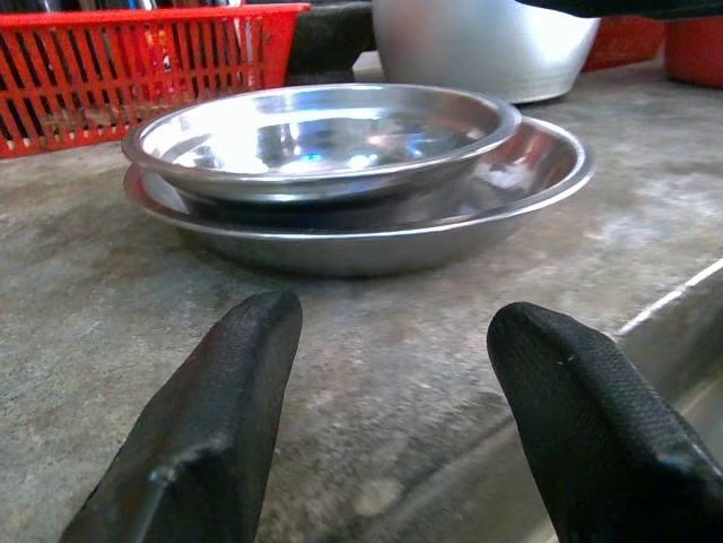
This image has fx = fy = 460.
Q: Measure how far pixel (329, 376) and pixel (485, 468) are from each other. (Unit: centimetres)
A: 4.4 centimetres.
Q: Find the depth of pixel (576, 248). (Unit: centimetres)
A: 17.4 centimetres.
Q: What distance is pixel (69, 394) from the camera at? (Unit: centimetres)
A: 11.6 centimetres.
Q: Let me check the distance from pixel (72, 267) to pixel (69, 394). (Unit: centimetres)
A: 7.7 centimetres.
